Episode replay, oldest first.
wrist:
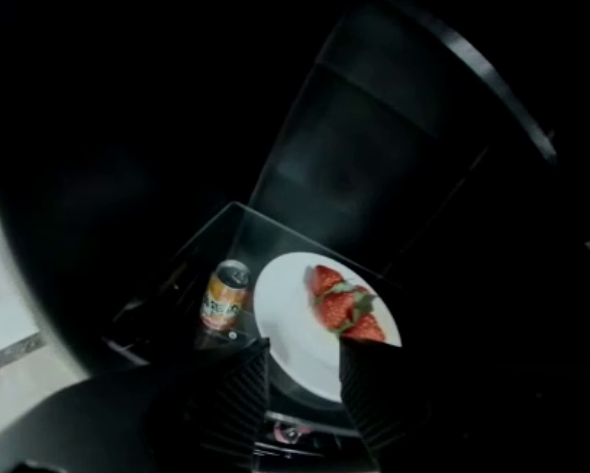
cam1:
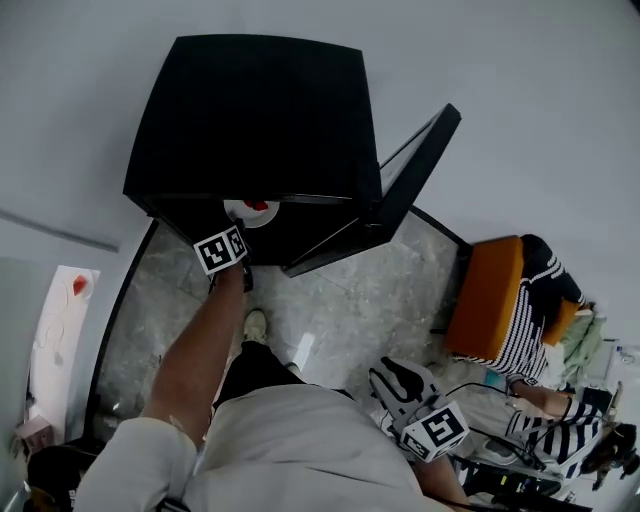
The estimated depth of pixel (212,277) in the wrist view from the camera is 12.1 inches.
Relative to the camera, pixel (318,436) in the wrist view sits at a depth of 12.1 inches.
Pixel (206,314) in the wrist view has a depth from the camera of 13.0 inches.
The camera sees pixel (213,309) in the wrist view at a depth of 12.7 inches.
